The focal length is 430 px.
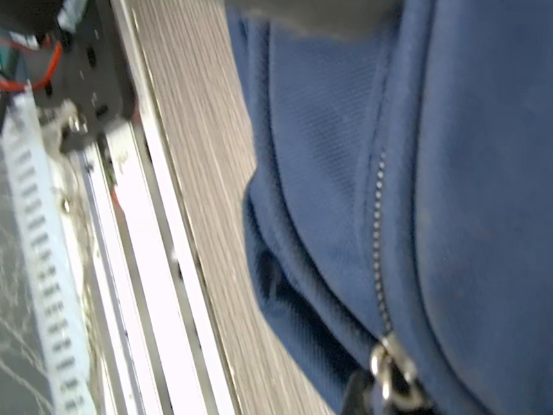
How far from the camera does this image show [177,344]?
0.294m

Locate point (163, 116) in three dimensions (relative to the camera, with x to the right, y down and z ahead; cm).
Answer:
(-6.7, -5.6, 29.9)

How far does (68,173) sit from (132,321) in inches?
4.12

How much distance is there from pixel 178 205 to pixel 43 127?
0.122 metres

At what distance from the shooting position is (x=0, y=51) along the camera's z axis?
34.2cm

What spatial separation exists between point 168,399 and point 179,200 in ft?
0.356

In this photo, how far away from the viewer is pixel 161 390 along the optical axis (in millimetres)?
300

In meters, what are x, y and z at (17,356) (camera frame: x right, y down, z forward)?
(-0.163, 0.088, 0.361)

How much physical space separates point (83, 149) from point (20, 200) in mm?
64

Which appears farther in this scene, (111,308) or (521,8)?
(111,308)

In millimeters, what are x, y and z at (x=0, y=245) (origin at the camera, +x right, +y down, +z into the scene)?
(-183, 19, 371)

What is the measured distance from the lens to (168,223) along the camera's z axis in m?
0.297

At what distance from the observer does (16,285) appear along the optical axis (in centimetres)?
36.3

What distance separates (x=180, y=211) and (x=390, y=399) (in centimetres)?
22.6

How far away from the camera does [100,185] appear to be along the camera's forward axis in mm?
325

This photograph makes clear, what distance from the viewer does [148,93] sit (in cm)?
30.3

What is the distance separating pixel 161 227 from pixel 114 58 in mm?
107

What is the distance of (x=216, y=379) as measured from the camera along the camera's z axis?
27.8 centimetres

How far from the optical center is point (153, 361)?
11.95 inches
